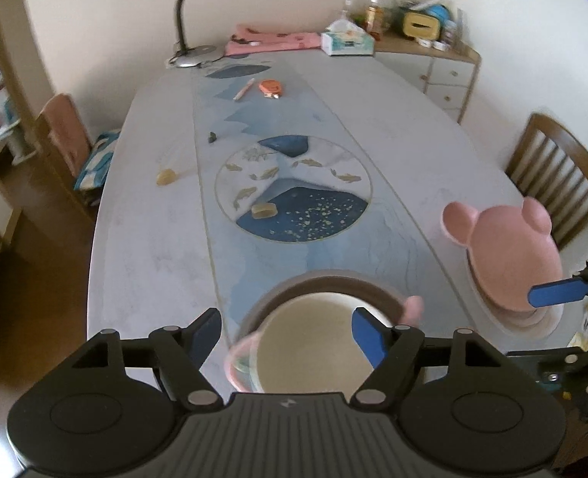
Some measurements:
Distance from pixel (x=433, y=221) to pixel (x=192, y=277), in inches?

Best guess: 13.8 inches.

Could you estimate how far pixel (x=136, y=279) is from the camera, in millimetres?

Pixel (x=136, y=279) sits about 336 millimetres away.

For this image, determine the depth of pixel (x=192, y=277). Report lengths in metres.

0.341 metres from the camera.

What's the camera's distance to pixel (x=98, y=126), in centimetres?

Its depth is about 101.5 centimetres.

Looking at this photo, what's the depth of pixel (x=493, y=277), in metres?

0.307 metres from the camera.

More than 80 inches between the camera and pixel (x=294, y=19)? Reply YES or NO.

NO

